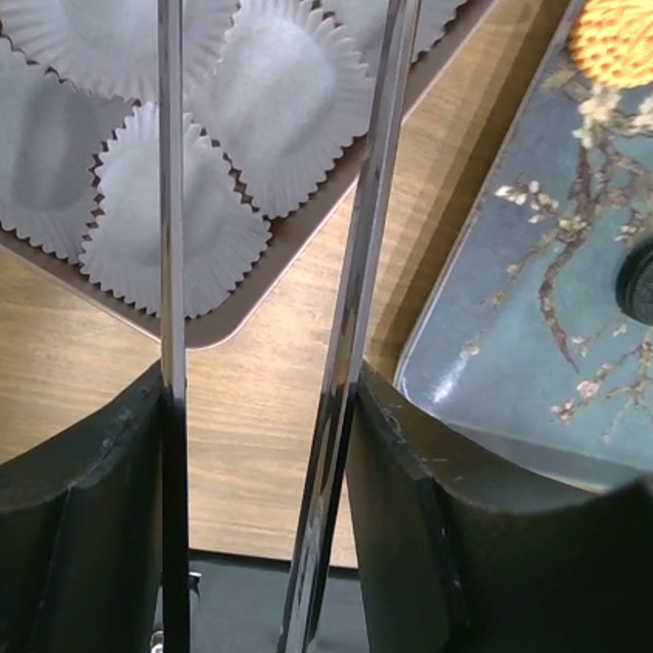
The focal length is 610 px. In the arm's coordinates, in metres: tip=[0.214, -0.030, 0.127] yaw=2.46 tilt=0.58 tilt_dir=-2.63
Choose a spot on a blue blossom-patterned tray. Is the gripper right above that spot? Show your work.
Blue blossom-patterned tray: pixel (525, 355)
Where the gripper would land: (201, 257)
Offset right in the image ≈ 0.171 m
Offset up in the image ≈ -0.071 m
Image right, in the arm's axes = (cos(yaw), sin(yaw)) = (cos(2.46), sin(2.46)) = (-0.777, 0.630)
Image up, in the arm's axes = (-sin(yaw), cos(yaw)) = (-0.630, -0.777)
Move = offset right · image right + offset up · image up = 0.171 · (-0.777, 0.630) + (-0.071) · (-0.630, -0.777) = (-0.088, 0.163) m
Goal = tip + move = (0.214, -0.030) + (-0.088, 0.163) = (0.126, 0.133) m
Distance to move = √((-0.088)² + 0.163²) = 0.185 m
Lined up (within 0.02 m)? 0.185 ≥ 0.02, so no
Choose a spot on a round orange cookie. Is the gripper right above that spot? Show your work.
Round orange cookie: pixel (638, 25)
Where the gripper would land: (201, 257)
Offset right in the image ≈ 0.181 m
Offset up in the image ≈ 0.088 m
Image right, in the arm's axes = (cos(yaw), sin(yaw)) = (cos(2.46), sin(2.46)) = (-0.777, 0.630)
Image up, in the arm's axes = (-sin(yaw), cos(yaw)) = (-0.630, -0.777)
Move = offset right · image right + offset up · image up = 0.181 · (-0.777, 0.630) + 0.088 · (-0.630, -0.777) = (-0.196, 0.046) m
Goal = tip + move = (0.214, -0.030) + (-0.196, 0.046) = (0.018, 0.016) m
Distance to move = √((-0.196)² + 0.046²) = 0.201 m
Lined up (within 0.02 m)? 0.201 ≥ 0.02, so no
